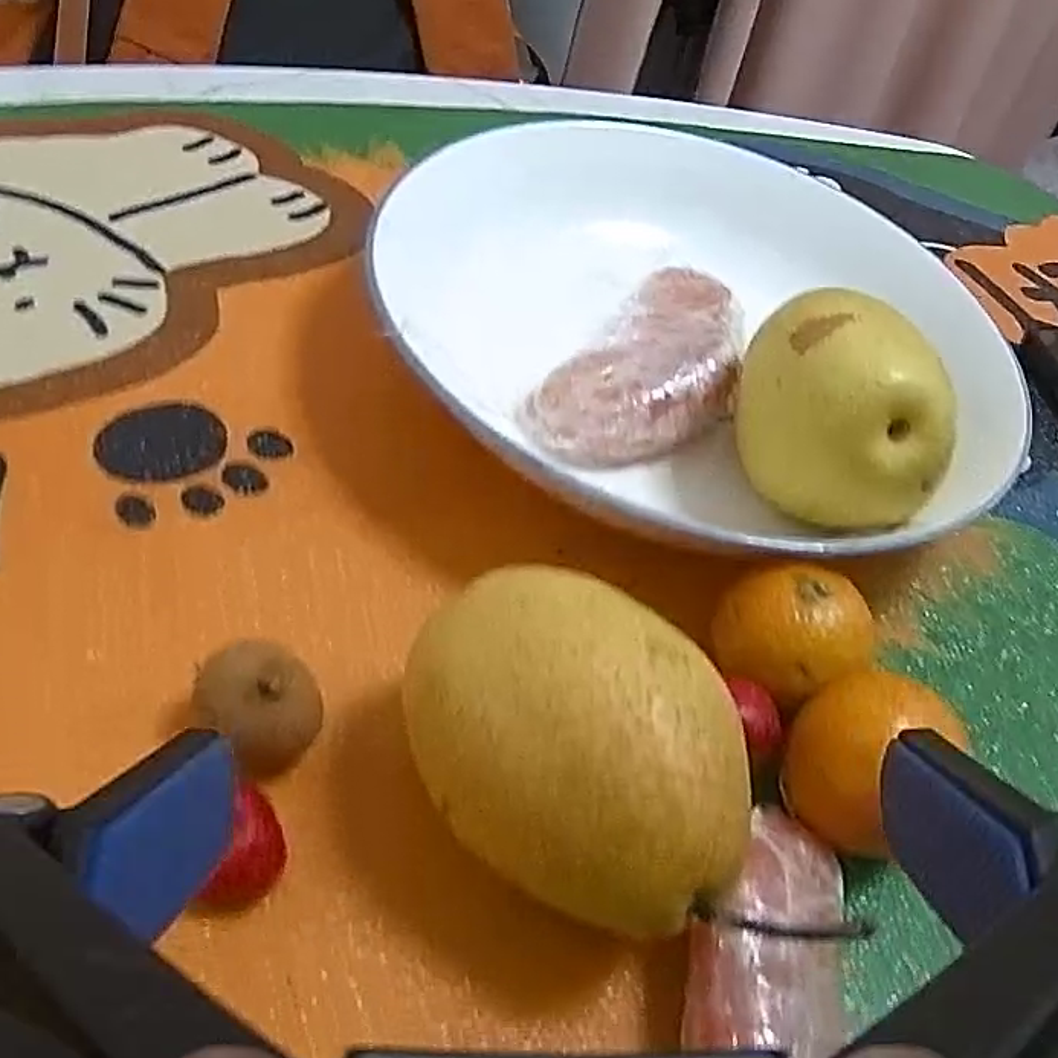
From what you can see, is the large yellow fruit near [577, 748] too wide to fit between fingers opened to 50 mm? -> yes
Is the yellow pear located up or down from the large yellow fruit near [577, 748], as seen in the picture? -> up
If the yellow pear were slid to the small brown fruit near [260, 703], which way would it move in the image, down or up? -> down
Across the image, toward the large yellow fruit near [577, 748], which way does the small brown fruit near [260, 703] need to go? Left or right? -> right
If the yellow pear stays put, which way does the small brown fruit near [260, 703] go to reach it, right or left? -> right
